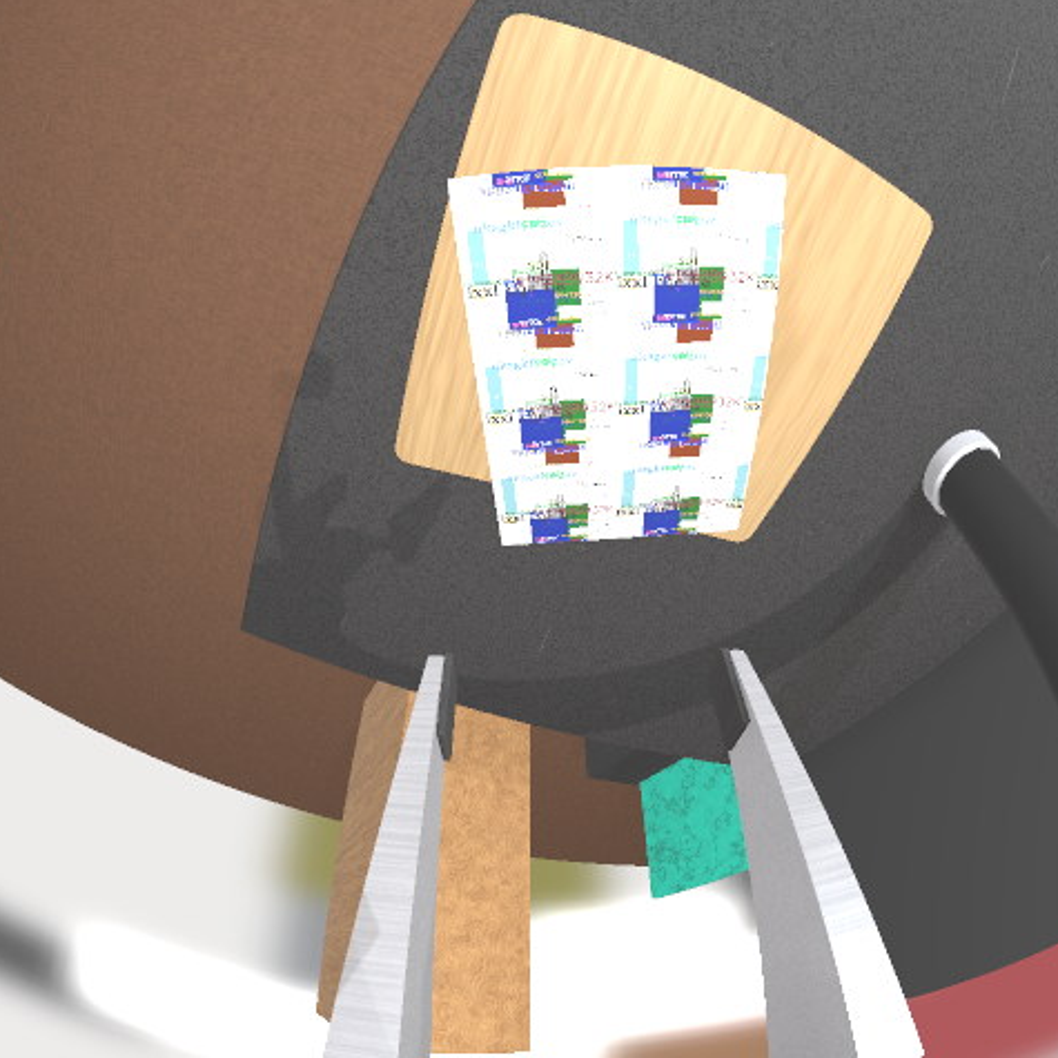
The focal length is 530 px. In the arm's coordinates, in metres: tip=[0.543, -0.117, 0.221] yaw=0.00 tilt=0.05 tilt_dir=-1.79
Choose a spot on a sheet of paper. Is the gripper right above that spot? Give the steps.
Sheet of paper: at (620, 344)
Spot straight below the gripper: (549, 309)
Offset right in the image ≈ 0.048 m
Offset up in the image ≈ -0.023 m
Image right, in the arm's axes = (cos(yaw), sin(yaw)) = (cos(0.00), sin(0.00)) = (1.000, 0.000)
Image up, in the arm's axes = (-sin(yaw), cos(yaw)) = (0.000, 1.000)
Move = offset right × image right + offset up × image up = 0.048 × (1.000, 0.000) + (-0.023) × (0.000, 1.000) = (0.048, -0.023) m
Goal = tip + move = (0.543, -0.117) + (0.048, -0.023) = (0.591, -0.140) m
Distance to move = √(0.048² + (-0.023)²) = 0.053 m
Lined up (within 0.02 m)? 0.053 ≥ 0.02, so no
